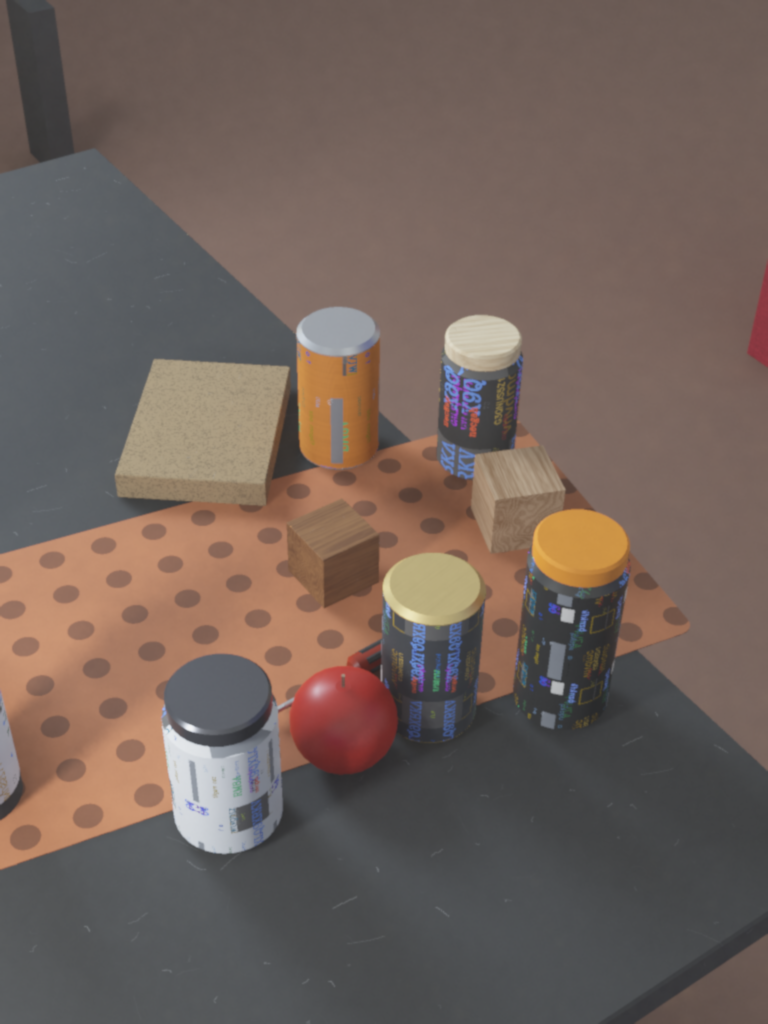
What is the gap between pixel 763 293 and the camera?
261.2 cm

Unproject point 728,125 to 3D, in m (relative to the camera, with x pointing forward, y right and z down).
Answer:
(3.420, 0.818, -0.918)

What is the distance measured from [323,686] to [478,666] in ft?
0.35

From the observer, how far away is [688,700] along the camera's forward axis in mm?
1011

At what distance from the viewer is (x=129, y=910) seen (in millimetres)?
877

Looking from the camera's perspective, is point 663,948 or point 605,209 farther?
point 605,209

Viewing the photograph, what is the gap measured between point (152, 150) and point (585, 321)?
3.736 ft

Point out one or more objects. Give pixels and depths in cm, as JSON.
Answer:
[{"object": "can", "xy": [338, 387], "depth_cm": 113.3}, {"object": "jar", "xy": [478, 391], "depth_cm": 111.9}]

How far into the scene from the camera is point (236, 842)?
2.937 ft

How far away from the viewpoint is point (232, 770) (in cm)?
84.9

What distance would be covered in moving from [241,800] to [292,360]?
54.1 centimetres

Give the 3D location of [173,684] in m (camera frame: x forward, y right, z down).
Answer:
(0.855, -0.125, 0.103)

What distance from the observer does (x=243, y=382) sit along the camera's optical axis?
124.3 cm

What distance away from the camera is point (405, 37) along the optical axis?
377.2 centimetres

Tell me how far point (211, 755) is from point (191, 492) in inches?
14.01

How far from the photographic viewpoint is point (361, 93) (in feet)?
11.54

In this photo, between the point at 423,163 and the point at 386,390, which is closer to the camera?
the point at 386,390
